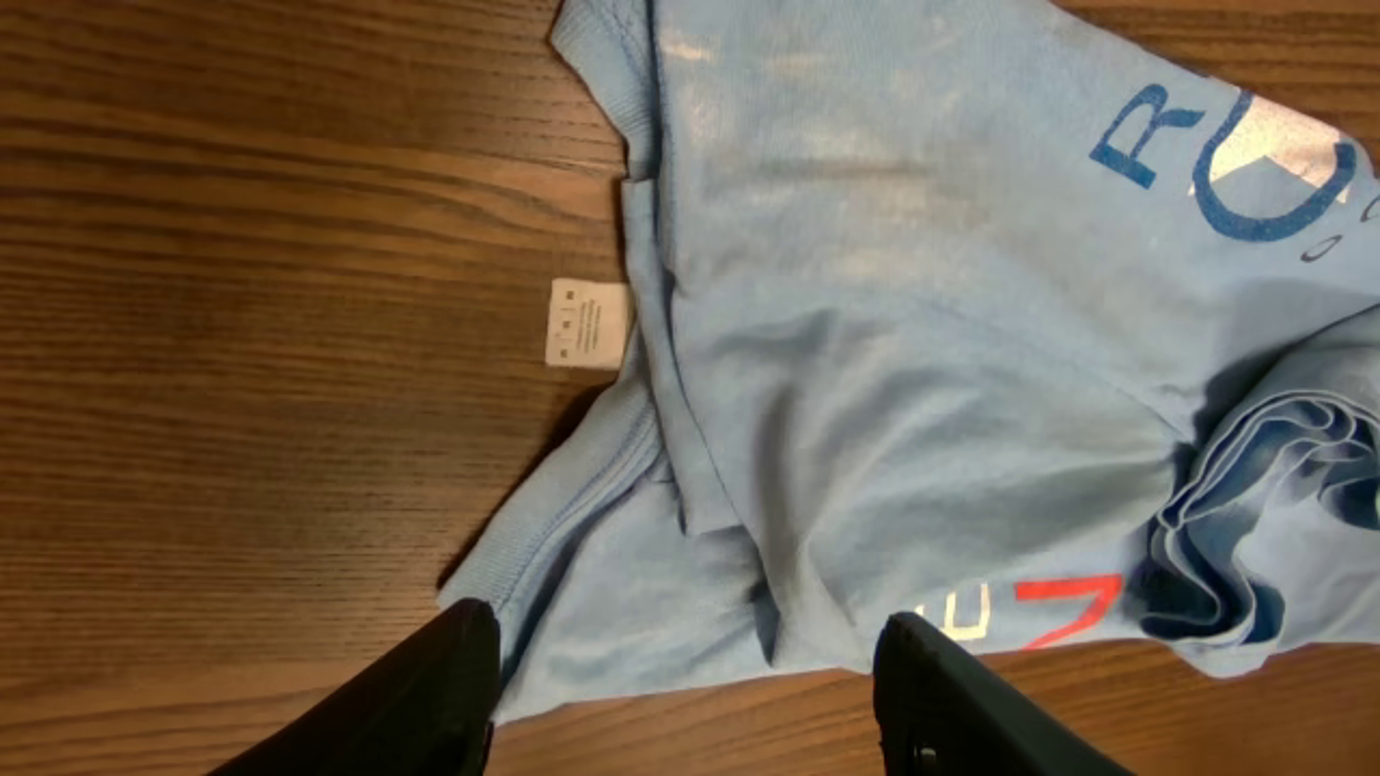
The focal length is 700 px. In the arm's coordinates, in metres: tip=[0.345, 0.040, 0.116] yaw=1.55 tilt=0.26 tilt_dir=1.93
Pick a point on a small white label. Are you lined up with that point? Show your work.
Small white label: pixel (591, 305)
Where the gripper would land: (590, 358)
Gap right in the picture ≈ 0.002 m
Gap up in the picture ≈ 0.016 m
Picture right, in the arm's axes = (cos(yaw), sin(yaw)) = (cos(1.55), sin(1.55)) = (0.021, 1.000)
Picture up, in the arm's axes = (-sin(yaw), cos(yaw)) = (-1.000, 0.021)
Move = gap right * picture right + gap up * picture up = 0.002 * (0.021, 1.000) + 0.016 * (-1.000, 0.021) = (-0.016, 0.002) m
New position = tip + move = (0.345, 0.040) + (-0.016, 0.002) = (0.329, 0.042) m
Length of the move = sqrt((-0.016)^2 + 0.002^2) = 0.016 m
Lined up (within 0.02 m)? 0.016 < 0.02, so yes
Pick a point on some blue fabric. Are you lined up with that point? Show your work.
Blue fabric: pixel (999, 244)
Where the gripper would land: (590, 358)
Gap right in the picture ≈ 0.134 m
Gap up in the picture ≈ 0.030 m
Picture right, in the arm's axes = (cos(yaw), sin(yaw)) = (cos(1.55), sin(1.55)) = (0.021, 1.000)
Picture up, in the arm's axes = (-sin(yaw), cos(yaw)) = (-1.000, 0.021)
Move = gap right * picture right + gap up * picture up = 0.134 * (0.021, 1.000) + 0.030 * (-1.000, 0.021) = (-0.027, 0.135) m
New position = tip + move = (0.345, 0.040) + (-0.027, 0.135) = (0.318, 0.175) m
Length of the move = sqrt((-0.027)^2 + 0.135^2) = 0.138 m
Lined up (within 0.02 m)? 0.138 >= 0.02, so no
